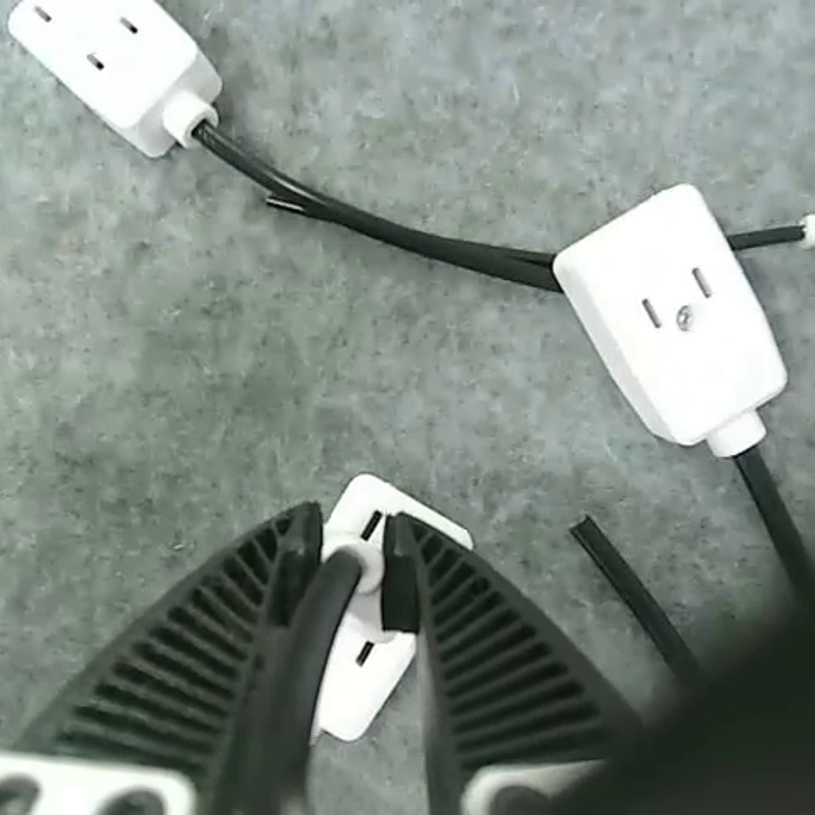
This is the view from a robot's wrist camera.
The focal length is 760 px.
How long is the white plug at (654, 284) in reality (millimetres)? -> 57 millimetres.
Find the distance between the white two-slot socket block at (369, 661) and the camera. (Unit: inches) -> 6.1 inches.
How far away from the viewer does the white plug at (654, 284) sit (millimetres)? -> 158 millimetres.
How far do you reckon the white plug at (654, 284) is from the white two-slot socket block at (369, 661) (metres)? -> 0.097 metres.
